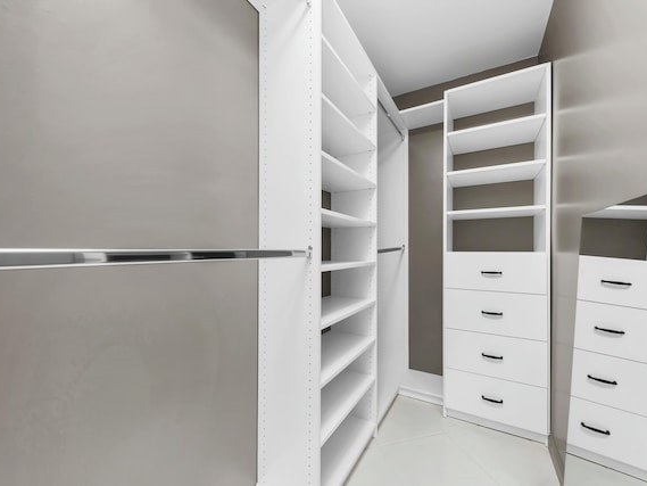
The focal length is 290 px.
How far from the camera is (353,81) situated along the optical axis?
4.74ft

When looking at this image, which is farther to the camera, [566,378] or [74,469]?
[566,378]

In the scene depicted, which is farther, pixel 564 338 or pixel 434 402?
pixel 434 402

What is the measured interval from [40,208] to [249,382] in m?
0.92

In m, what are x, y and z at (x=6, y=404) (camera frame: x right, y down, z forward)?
(-0.66, 0.34, 0.62)

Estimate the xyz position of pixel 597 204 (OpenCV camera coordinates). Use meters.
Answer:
(1.07, -0.15, 1.09)

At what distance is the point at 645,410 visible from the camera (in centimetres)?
77

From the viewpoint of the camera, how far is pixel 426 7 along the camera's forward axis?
1.66m

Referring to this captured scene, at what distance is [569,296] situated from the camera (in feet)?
4.33

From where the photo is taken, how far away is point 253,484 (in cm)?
123

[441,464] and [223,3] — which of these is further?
[441,464]

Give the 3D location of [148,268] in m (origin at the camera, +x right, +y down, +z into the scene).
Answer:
(-0.53, 0.08, 0.89)

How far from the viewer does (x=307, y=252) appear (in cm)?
115

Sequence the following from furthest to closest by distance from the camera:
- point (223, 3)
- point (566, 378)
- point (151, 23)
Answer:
point (566, 378), point (223, 3), point (151, 23)

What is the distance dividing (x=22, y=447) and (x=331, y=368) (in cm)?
94

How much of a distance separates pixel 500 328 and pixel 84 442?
197cm

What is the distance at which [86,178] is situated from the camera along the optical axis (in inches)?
29.4

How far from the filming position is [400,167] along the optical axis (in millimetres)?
2455

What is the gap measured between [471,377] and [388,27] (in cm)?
231

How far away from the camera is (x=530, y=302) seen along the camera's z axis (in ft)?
5.45

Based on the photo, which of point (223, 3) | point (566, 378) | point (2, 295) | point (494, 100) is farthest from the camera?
point (494, 100)

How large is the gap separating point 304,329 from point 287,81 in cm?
103

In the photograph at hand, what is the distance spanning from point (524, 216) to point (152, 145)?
7.54 ft
